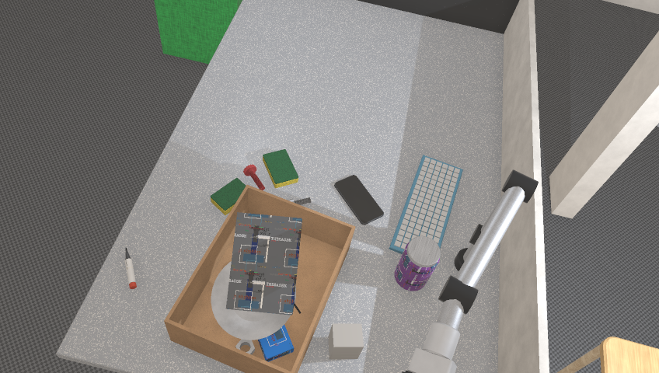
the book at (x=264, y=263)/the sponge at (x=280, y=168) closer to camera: book
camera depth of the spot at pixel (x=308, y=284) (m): 1.4
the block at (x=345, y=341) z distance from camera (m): 1.2
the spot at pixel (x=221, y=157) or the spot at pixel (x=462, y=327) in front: spot at pixel (x=462, y=327)
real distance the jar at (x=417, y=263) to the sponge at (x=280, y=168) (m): 0.5
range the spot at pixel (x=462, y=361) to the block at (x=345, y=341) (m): 0.3
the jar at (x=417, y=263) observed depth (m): 1.3
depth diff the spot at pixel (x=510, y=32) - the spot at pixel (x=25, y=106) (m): -0.4
